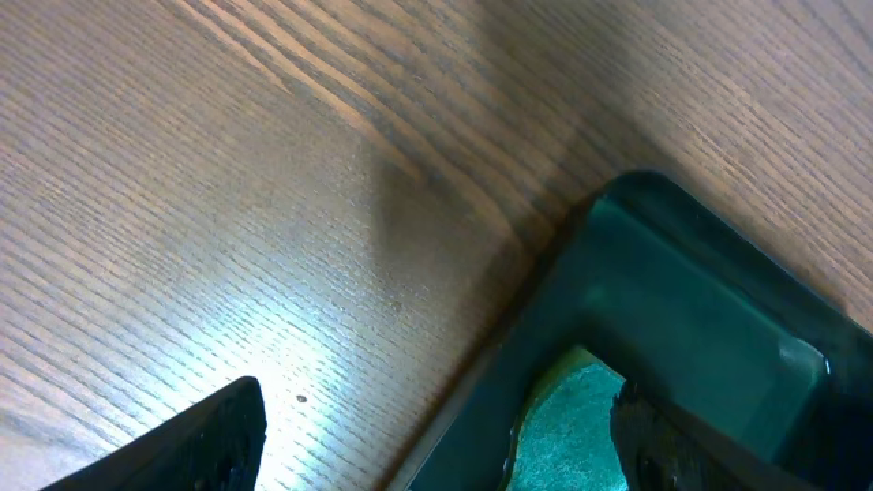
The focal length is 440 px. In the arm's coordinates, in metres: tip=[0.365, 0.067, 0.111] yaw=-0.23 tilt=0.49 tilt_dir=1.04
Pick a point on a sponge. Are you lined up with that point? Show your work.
Sponge: at (573, 423)
Where the gripper would land: (398, 317)
Gap right in the image ≈ 0.076 m
Gap up in the image ≈ -0.043 m
Image right, in the arm's axes = (cos(yaw), sin(yaw)) = (cos(-0.23), sin(-0.23)) = (0.974, -0.228)
Image up, in the arm's axes = (-sin(yaw), cos(yaw)) = (0.228, 0.974)
Move = gap right * image right + gap up * image up = 0.076 * (0.974, -0.228) + (-0.043) * (0.228, 0.974) = (0.064, -0.059) m
Target = tip + move = (0.365, 0.067) + (0.064, -0.059) = (0.429, 0.008) m
Length of the move = sqrt(0.064^2 + (-0.059)^2) = 0.087 m
Lined up (within 0.02 m)? 0.087 >= 0.02, so no
